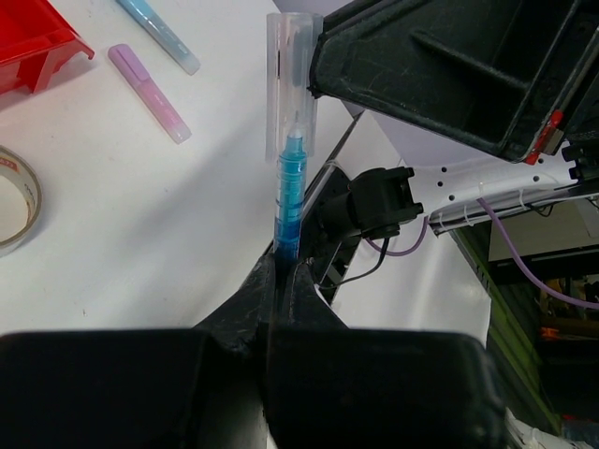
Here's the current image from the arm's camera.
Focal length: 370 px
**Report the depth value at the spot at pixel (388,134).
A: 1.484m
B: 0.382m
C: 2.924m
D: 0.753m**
D

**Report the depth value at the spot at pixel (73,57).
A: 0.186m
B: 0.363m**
B

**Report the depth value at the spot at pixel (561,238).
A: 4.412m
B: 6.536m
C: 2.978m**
C

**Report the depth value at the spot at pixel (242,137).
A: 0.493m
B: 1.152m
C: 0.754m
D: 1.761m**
A

